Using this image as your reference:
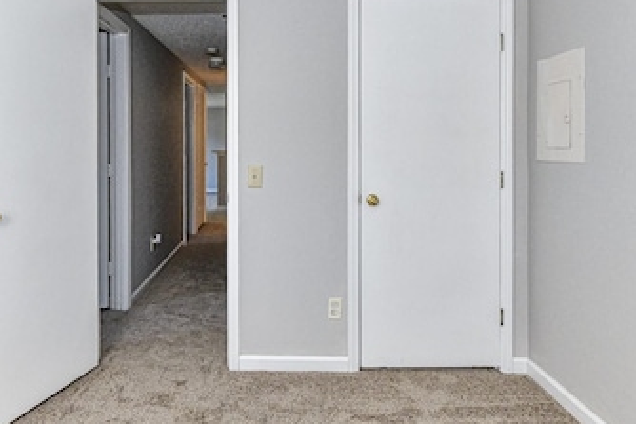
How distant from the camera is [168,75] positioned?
5428mm

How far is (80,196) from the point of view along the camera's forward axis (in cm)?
255

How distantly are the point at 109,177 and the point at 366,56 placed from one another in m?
2.10

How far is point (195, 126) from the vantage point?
24.1 feet

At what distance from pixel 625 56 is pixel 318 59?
1274 mm

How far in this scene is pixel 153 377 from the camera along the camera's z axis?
2.75m

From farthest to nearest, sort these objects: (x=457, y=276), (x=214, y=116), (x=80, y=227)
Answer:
(x=214, y=116), (x=457, y=276), (x=80, y=227)

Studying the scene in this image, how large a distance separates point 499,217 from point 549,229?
250mm

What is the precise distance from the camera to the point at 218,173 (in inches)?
440

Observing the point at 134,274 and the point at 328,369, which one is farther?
the point at 134,274

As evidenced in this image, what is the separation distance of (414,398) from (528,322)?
2.55ft

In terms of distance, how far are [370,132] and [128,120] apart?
1.89 m

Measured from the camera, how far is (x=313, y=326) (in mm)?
2940

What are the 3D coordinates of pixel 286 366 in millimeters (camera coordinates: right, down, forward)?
(-182, 780, 2922)

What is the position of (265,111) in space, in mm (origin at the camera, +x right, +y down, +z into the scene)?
(-278, -519, 2796)

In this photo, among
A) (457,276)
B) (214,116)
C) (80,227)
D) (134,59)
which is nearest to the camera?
(80,227)

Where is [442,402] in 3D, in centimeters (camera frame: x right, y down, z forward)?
(53, 84, 268)

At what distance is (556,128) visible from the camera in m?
2.67

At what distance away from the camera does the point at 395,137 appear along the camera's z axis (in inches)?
114

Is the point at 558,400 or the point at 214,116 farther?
the point at 214,116

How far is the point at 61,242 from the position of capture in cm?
241

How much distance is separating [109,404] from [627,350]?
2075mm

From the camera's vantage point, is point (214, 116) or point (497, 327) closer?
point (497, 327)
